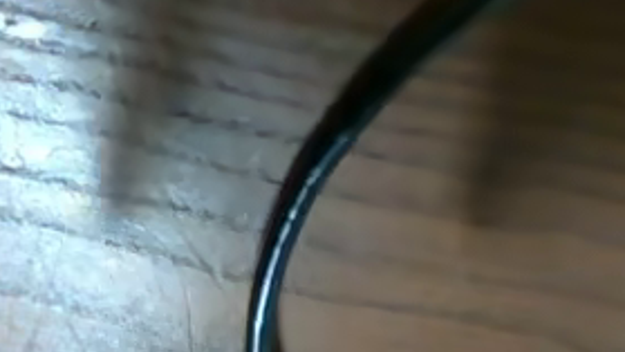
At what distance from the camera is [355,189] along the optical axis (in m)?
0.11

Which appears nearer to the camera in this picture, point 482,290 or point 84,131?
point 84,131

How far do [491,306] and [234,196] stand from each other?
48 millimetres

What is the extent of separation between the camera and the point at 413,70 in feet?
0.33

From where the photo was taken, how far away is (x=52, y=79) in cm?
9.5

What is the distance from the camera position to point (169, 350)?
123 mm

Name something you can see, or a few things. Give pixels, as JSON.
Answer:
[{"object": "black cable", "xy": [426, 30]}]

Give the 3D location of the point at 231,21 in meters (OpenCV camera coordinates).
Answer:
(-0.011, -0.020, 0.093)

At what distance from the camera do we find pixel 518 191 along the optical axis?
0.368ft

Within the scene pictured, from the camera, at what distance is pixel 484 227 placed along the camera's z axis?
0.379 ft

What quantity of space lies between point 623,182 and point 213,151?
6.1cm

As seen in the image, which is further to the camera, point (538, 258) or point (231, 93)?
point (538, 258)

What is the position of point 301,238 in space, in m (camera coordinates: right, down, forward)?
(-0.002, 0.010, 0.113)

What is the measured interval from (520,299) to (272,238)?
0.144 feet

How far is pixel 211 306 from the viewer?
11.9 centimetres

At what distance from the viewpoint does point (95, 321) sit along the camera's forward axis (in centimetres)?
11.8

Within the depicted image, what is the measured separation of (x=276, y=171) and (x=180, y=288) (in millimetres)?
27

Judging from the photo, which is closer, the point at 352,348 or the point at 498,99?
the point at 498,99
